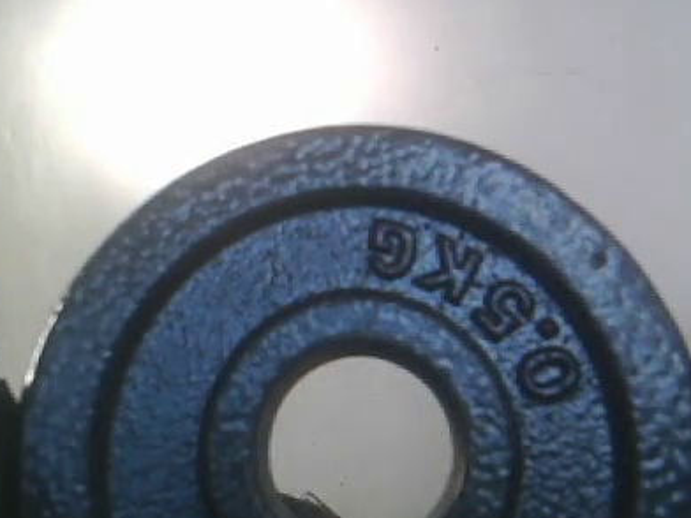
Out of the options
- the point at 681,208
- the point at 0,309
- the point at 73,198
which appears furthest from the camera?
the point at 0,309

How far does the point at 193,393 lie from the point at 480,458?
0.031m

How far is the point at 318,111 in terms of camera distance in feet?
1.095

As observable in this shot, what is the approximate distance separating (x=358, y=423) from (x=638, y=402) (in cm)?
24.9

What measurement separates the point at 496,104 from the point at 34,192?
626mm

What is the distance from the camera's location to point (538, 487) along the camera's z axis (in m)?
0.092

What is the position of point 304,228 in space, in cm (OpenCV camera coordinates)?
(-0.5, -0.3, 9.5)

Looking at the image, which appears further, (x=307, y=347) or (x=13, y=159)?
(x=13, y=159)

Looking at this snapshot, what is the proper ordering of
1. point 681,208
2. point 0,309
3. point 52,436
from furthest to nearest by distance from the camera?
1. point 0,309
2. point 681,208
3. point 52,436

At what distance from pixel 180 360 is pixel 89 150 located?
554mm

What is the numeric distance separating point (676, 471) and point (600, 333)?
0.016 metres

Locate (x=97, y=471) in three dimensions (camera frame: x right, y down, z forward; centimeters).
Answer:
(-2.6, 2.2, 9.1)

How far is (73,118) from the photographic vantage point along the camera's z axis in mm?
640

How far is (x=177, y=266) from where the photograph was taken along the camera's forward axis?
0.306 ft

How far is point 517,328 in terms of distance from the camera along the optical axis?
9.5cm

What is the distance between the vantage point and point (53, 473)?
9.0cm

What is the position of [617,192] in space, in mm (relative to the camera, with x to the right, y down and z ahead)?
(67, -16, 216)

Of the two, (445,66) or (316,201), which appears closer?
(316,201)

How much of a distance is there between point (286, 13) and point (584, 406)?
279 mm

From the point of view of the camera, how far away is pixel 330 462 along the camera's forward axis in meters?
0.360

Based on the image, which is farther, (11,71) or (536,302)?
(11,71)

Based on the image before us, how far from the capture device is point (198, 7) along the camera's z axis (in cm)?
41.8

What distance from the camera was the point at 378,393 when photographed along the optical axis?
322 mm
